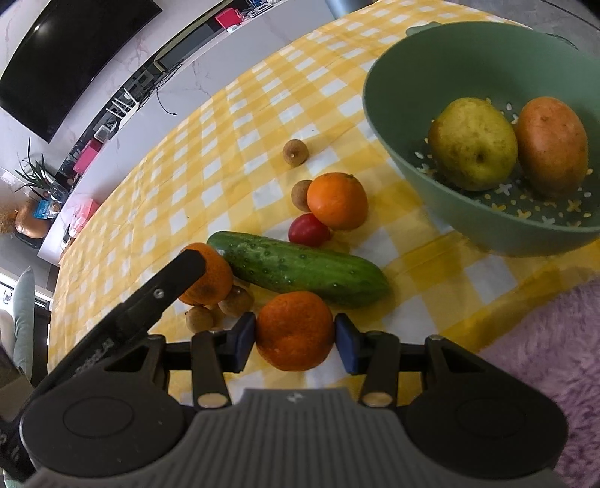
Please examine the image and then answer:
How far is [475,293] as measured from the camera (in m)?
0.145

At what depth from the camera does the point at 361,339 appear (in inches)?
3.91

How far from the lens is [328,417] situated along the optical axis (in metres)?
0.051

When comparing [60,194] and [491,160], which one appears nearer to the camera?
[491,160]

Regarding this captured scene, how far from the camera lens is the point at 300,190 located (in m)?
0.222

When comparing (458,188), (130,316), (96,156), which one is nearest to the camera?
(130,316)

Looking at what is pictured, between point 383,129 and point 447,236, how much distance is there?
8.1cm

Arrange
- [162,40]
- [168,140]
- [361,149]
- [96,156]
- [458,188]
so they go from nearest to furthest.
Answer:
[458,188] → [361,149] → [168,140] → [162,40] → [96,156]

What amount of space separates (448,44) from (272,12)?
154.6cm

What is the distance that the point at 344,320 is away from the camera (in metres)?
0.120

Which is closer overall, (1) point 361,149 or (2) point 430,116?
(2) point 430,116

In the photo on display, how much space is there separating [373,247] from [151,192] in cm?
38.5

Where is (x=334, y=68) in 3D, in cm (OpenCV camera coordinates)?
(5.2, -24.9, 32.0)

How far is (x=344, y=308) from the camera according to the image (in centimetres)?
18.0

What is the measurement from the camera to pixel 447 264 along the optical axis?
0.161 meters

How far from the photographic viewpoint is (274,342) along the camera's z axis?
0.122 metres

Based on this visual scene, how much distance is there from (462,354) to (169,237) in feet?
1.102

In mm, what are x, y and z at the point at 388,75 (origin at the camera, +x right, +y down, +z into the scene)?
(66, -125, 163)

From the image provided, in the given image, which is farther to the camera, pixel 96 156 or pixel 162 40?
pixel 96 156

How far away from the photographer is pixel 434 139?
0.153 m

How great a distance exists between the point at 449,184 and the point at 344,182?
0.267ft

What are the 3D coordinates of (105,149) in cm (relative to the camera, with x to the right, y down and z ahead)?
(-127.2, -68.6, 147.7)

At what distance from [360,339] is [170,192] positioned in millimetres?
373
